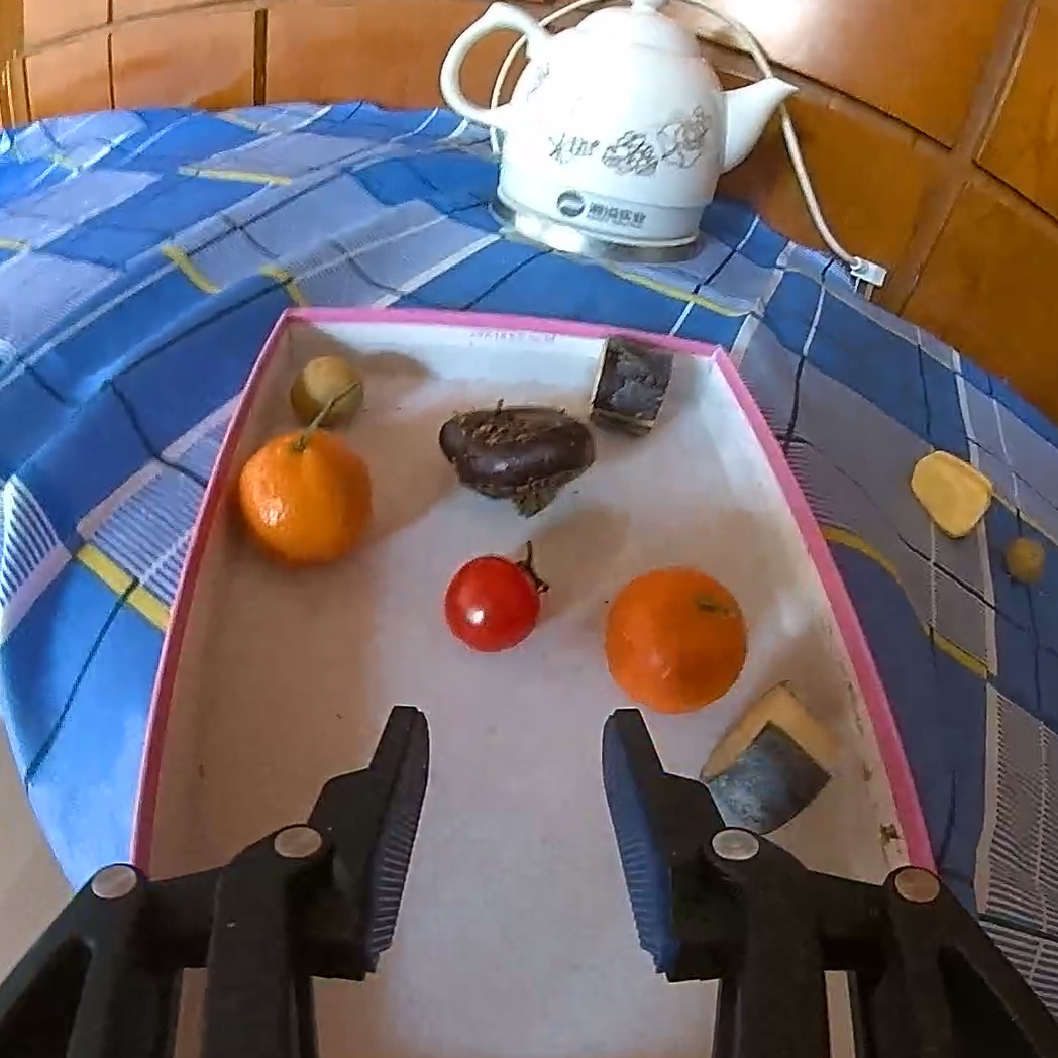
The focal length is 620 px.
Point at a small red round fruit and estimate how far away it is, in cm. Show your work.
Pixel: (492, 603)
Endpoints: (446, 616), (546, 588)
Apparent size = sqrt((546 - 446)^2 + (616 - 588)^2) = 104 px
Physical size: about 2.8 cm
Distance from the camera = focal length * physical size / apparent size = 620 * 2.8 / 104 = 16.7 cm
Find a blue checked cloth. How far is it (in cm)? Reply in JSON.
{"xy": [42, 347], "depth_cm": 22.0}
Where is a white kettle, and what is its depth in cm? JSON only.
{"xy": [620, 128], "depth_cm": 29.6}
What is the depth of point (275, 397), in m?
0.210
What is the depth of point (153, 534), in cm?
18.3
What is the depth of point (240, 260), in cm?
30.0
